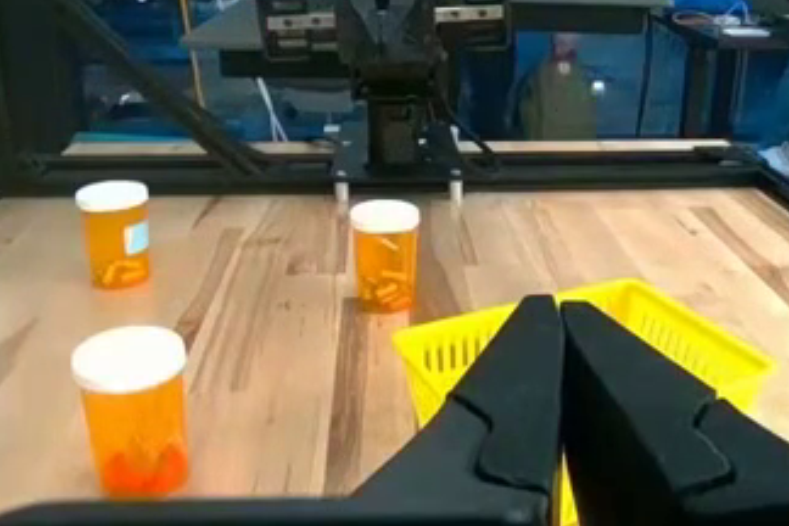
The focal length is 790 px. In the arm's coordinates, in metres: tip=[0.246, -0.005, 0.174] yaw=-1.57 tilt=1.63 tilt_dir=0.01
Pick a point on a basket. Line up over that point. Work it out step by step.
Basket: pixel (439, 347)
Spot straight below the gripper: below the image
Error right in the image ≈ -0.037 m
Error up in the image ≈ 0.253 m
Image right, in the arm's axes = (cos(yaw), sin(yaw)) = (cos(-1.57), sin(-1.57)) = (0.001, -1.000)
Image up, in the arm's axes = (-sin(yaw), cos(yaw)) = (1.000, 0.001)
Move = error right × image right + error up × image up = -0.037 × (0.001, -1.000) + 0.253 × (1.000, 0.001) = (0.253, 0.037) m
Target = tip + move = (0.246, -0.005) + (0.253, 0.037) = (0.499, 0.032) m
Distance to move = √(0.253² + 0.037²) = 0.256 m
Already lined up (within 0.02 m)? 0.256 ≥ 0.02, so no
